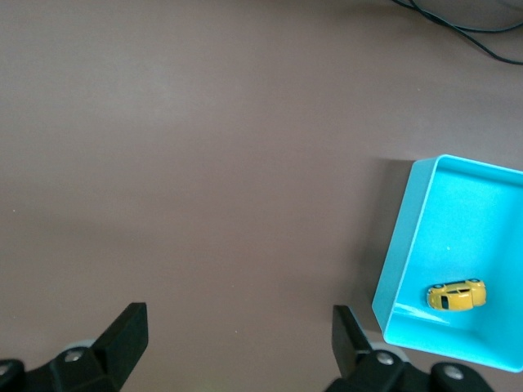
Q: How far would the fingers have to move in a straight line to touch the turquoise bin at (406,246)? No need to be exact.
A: My estimate: 40cm.
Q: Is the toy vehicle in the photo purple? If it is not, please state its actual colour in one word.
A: Yellow
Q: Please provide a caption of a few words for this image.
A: Toy car in a blue bin
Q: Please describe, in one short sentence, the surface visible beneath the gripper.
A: The surface is smooth, plain and brownish-grey.
